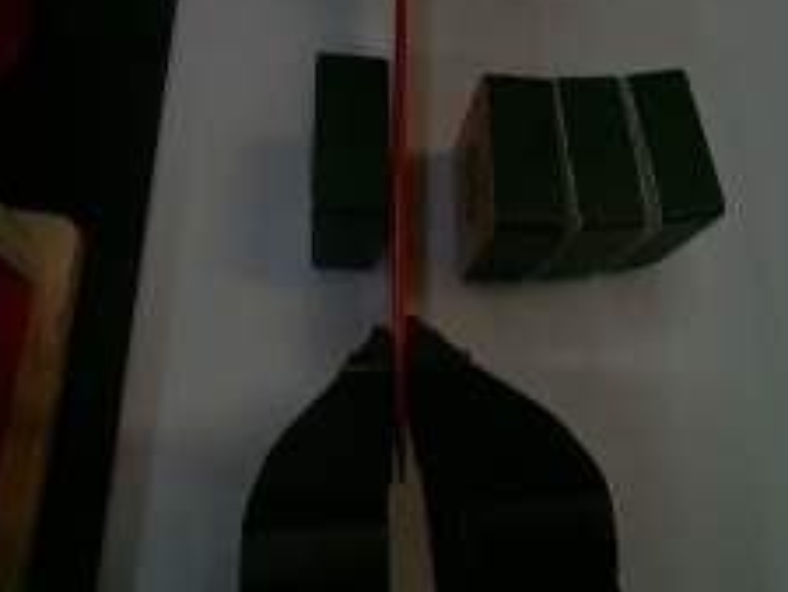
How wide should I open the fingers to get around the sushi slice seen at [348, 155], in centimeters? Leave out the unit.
1.8
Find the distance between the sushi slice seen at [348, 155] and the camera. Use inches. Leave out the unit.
5.1
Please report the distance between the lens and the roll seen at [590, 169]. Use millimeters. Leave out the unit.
132
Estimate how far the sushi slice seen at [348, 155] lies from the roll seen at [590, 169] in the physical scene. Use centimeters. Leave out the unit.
5.9
